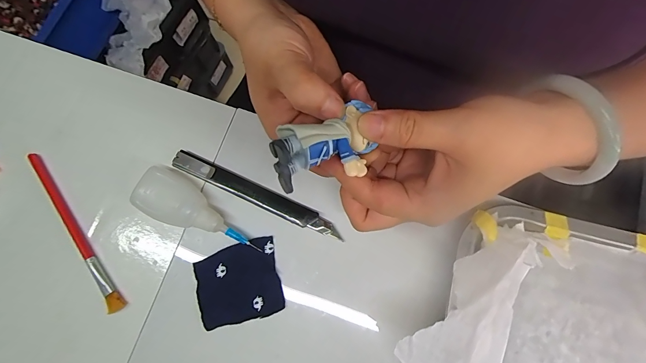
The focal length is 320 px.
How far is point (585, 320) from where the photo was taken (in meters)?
0.237

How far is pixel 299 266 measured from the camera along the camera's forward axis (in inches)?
9.74

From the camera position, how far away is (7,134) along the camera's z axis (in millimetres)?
268

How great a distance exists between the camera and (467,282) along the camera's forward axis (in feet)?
0.639

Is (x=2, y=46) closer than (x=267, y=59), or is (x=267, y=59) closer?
(x=267, y=59)

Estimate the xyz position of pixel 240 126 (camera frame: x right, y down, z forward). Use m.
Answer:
(-0.069, -0.046, 0.272)

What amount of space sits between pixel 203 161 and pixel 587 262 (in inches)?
11.88

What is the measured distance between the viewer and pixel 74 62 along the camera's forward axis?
0.952ft

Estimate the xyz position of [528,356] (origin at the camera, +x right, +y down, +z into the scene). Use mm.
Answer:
(147, 125, 231)

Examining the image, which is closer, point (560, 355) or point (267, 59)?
point (267, 59)

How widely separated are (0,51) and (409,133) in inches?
14.26

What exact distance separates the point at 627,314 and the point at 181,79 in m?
0.954

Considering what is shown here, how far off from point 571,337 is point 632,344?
45mm

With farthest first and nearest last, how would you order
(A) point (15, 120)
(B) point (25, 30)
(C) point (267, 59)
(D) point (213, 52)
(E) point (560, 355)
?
(D) point (213, 52) > (B) point (25, 30) > (A) point (15, 120) > (E) point (560, 355) > (C) point (267, 59)

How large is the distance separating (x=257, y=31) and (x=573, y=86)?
17.2cm

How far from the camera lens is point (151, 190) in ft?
0.783

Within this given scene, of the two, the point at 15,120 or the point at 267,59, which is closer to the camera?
the point at 267,59

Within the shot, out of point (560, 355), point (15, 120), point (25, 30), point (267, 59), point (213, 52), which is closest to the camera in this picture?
point (267, 59)

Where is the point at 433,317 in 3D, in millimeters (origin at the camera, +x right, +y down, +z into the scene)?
(77, 96, 228)

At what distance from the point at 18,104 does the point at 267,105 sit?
0.810 feet

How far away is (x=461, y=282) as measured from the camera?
19.6 cm

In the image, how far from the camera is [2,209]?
0.839 feet

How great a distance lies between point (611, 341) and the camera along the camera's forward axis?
235 mm
